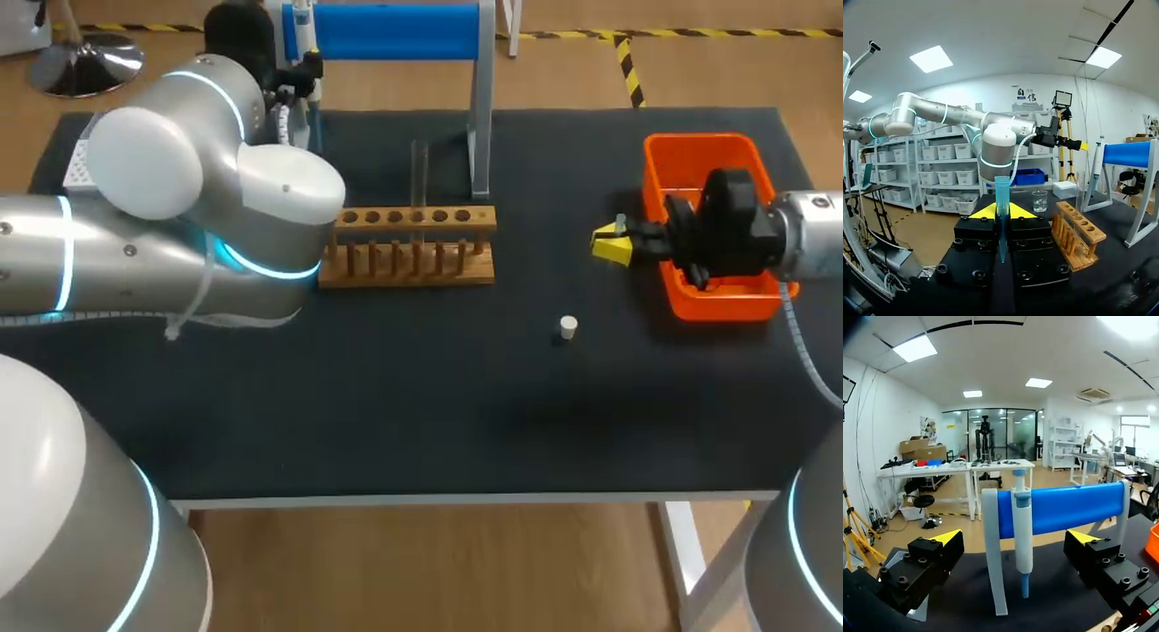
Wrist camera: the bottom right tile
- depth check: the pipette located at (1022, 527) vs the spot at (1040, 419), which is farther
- Probably the spot at (1040, 419).
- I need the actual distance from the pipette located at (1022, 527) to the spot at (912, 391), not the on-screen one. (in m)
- approx 4.070 m
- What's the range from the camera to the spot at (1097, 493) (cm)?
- Approximately 20.1 cm.
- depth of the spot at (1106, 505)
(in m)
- Roughly 0.202 m.
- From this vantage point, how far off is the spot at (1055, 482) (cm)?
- It's 324.9 cm away.
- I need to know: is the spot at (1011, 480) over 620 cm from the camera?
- no
